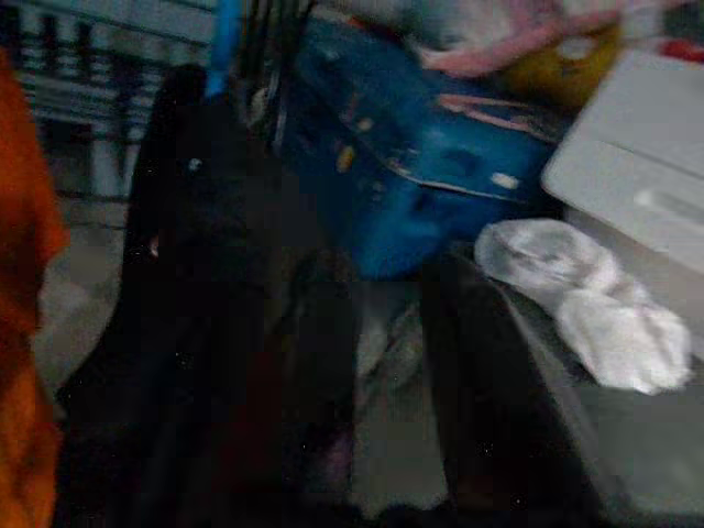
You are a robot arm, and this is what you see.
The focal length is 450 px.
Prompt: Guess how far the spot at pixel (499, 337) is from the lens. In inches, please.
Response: Maybe 3 inches.

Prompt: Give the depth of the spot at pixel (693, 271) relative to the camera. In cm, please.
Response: It's roughly 48 centimetres from the lens.

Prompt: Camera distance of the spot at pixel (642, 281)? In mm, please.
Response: Estimated at 513 millimetres.

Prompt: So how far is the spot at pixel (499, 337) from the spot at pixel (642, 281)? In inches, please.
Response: It's about 22 inches.

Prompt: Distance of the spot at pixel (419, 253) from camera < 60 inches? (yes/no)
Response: Yes.

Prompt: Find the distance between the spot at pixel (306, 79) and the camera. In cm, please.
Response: Depth: 76 centimetres.

